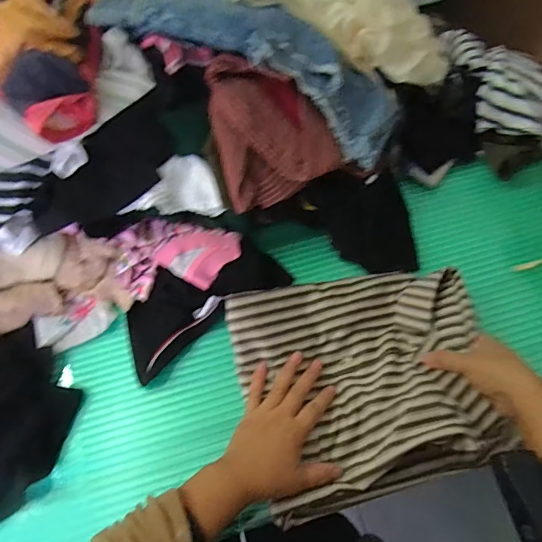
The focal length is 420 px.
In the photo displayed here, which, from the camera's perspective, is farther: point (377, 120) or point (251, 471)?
point (377, 120)

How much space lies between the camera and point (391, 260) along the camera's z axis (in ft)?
1.91

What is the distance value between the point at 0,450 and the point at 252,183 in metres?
0.42

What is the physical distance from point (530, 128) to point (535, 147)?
3.2 cm

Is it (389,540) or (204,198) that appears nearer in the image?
(204,198)

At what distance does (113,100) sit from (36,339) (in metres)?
0.33

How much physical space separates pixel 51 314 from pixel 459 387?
52.9cm

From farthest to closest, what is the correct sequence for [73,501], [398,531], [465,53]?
[398,531]
[465,53]
[73,501]

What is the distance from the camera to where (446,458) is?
44.2 centimetres

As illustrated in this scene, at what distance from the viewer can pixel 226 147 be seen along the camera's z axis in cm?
52.4

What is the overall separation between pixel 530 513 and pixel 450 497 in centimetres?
58.4

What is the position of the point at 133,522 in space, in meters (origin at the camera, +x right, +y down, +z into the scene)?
(-0.113, 0.209, 0.356)

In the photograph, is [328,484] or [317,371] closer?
[328,484]

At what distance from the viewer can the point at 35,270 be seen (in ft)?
1.86

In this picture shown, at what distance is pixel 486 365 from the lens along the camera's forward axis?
0.43 meters

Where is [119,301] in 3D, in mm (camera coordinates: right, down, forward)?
(-206, 41, 582)

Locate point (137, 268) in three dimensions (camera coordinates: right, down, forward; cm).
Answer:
(-17.8, -0.3, 57.0)

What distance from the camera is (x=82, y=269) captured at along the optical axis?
0.58m

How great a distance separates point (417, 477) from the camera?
0.45 metres

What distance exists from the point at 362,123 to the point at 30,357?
0.51m

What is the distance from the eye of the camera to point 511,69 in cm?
64.0

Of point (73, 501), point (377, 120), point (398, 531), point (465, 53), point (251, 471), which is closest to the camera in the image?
point (251, 471)

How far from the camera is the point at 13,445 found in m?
0.49
